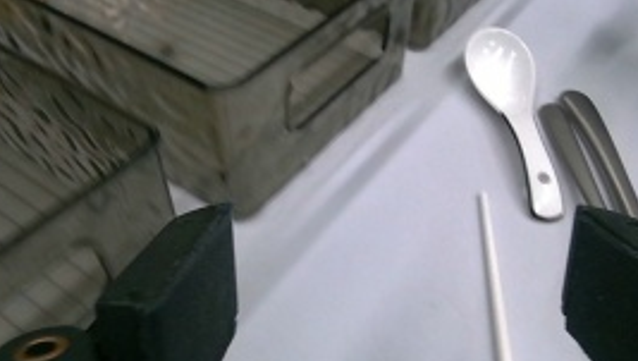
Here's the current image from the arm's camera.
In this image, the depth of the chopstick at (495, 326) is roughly 20.8 cm.
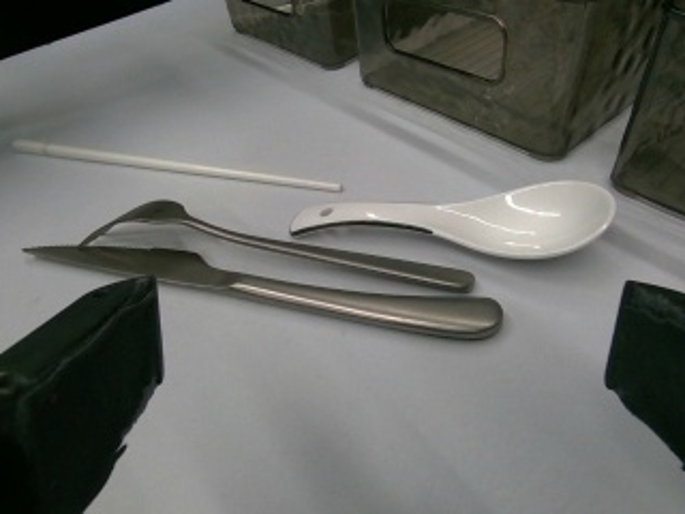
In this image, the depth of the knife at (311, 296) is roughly 18.6 cm.
